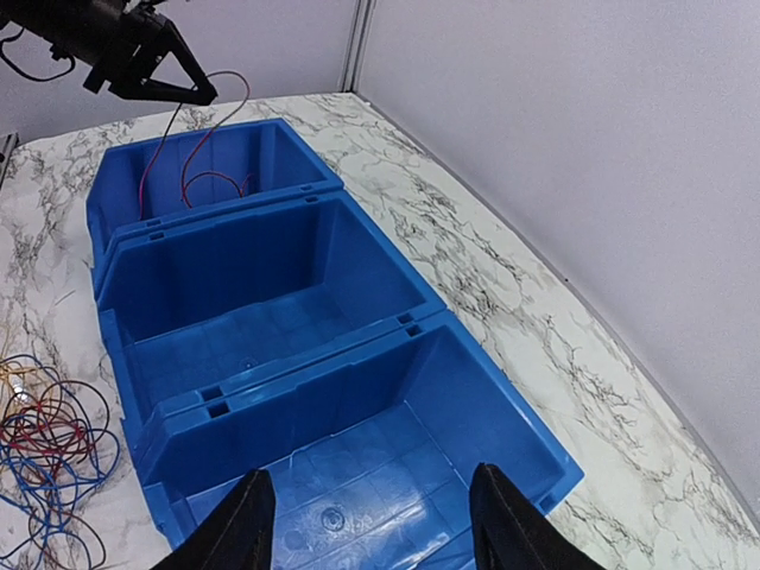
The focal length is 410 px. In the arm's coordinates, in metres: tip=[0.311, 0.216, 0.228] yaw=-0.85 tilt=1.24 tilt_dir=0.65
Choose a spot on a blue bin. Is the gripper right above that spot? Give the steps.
Blue bin: pixel (220, 303)
Where the gripper would land: (307, 563)
Gap right in the picture ~ -0.100 m
Gap up in the picture ~ 0.213 m
Picture right, in the arm's axes = (cos(yaw), sin(yaw)) = (cos(-0.85), sin(-0.85)) = (0.660, -0.751)
Picture up, in the arm's axes = (-sin(yaw), cos(yaw)) = (0.751, 0.660)
Move = gap right * picture right + gap up * picture up = -0.100 * (0.660, -0.751) + 0.213 * (0.751, 0.660) = (0.094, 0.216) m
Goal = tip + move = (0.311, 0.216) + (0.094, 0.216) = (0.405, 0.432) m
Distance to move = sqrt(0.094**2 + 0.216**2) = 0.236 m
Lined up (within 0.02 m)? 0.236 >= 0.02, so no
